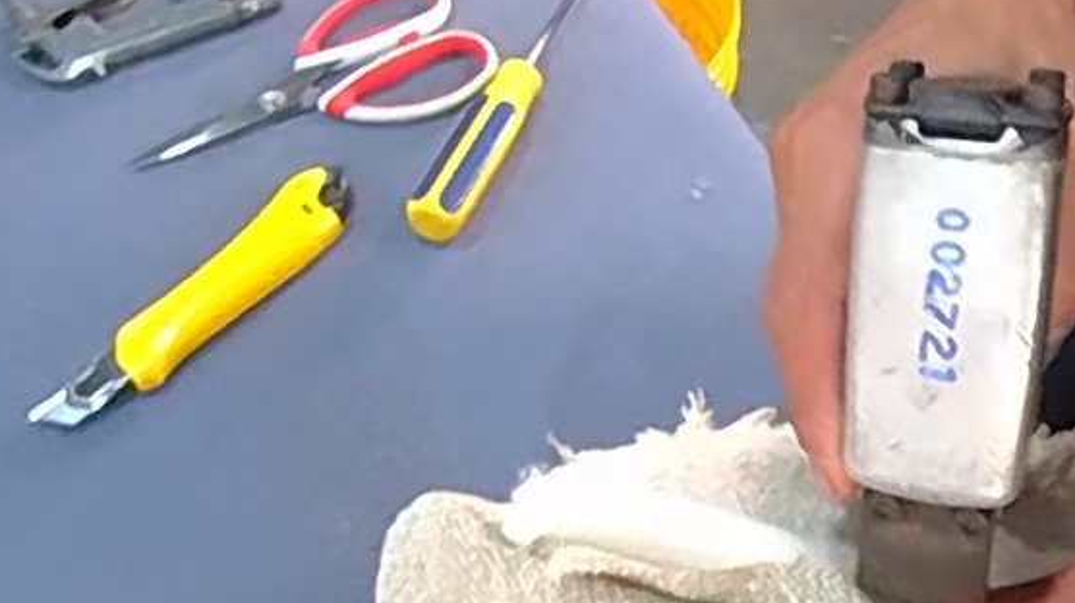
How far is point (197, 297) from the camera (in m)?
0.56
